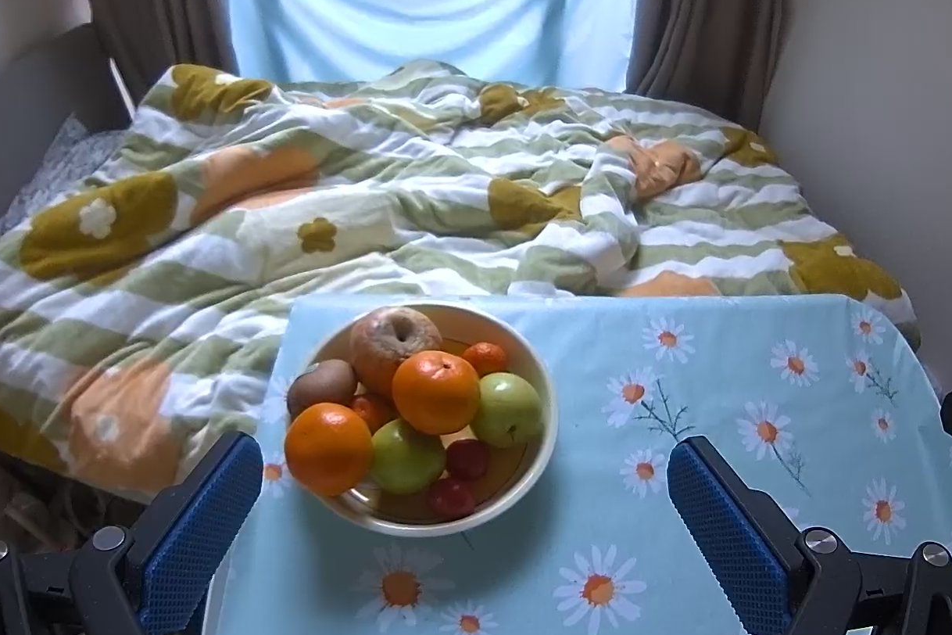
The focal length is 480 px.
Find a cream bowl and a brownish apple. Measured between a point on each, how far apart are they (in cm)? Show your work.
Cream bowl: at (538, 446), depth ≈ 32.6 cm
Brownish apple: at (397, 337), depth ≈ 35.6 cm
Difference across the image ≈ 12.7 cm
Depth difference = 35.6 - 32.6 = 3.0 cm
Straight-line distance = √(difference across the image² + depth difference²) = √(12.7² + 3.0²) = 13.0 cm
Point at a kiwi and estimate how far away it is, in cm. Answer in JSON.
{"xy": [320, 385], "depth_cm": 31.9}
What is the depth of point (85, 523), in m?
0.694
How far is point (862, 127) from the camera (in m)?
0.816
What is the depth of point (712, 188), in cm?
93.2
